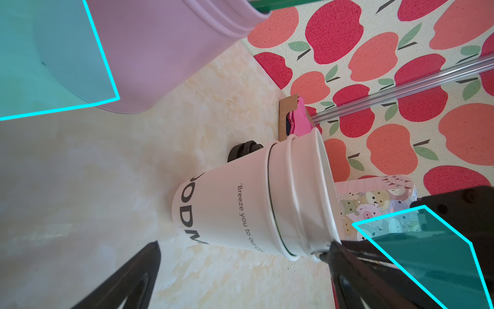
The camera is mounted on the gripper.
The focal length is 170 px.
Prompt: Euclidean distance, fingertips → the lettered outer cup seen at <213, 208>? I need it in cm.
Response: 5.0 centimetres.

